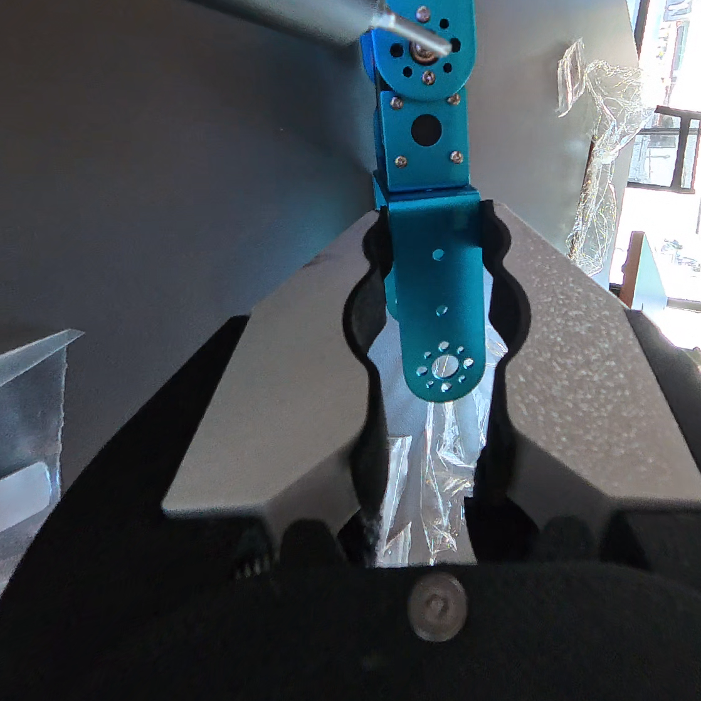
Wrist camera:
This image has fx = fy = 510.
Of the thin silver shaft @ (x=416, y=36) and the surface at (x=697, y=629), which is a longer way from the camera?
The thin silver shaft @ (x=416, y=36)
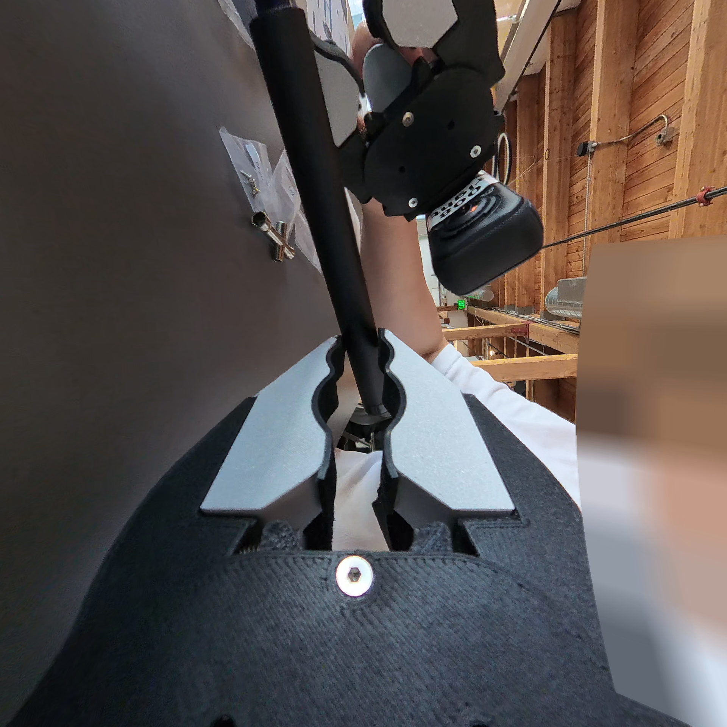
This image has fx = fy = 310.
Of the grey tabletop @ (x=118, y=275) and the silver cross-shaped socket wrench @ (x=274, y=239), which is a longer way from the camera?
The silver cross-shaped socket wrench
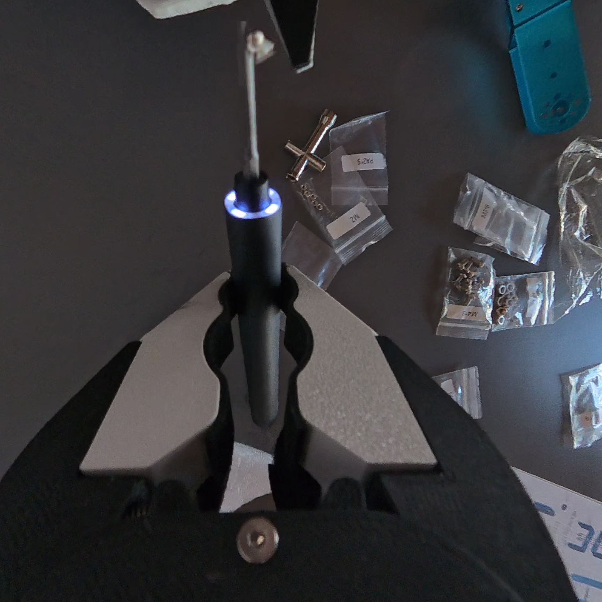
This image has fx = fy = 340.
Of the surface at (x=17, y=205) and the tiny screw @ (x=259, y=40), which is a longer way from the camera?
The surface at (x=17, y=205)
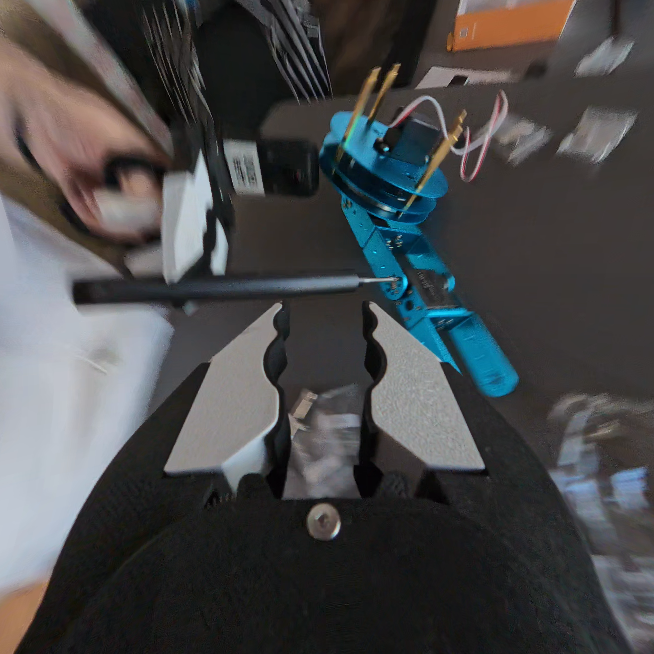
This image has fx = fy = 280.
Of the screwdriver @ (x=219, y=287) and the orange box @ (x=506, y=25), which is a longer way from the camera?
The orange box
